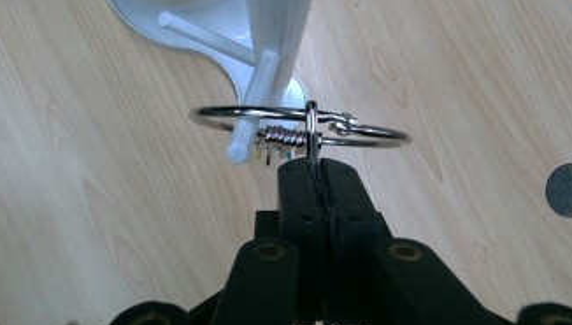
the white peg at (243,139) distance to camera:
9.5 cm
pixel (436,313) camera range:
5.7 cm
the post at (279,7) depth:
11.3 cm
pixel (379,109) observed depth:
33.7 cm
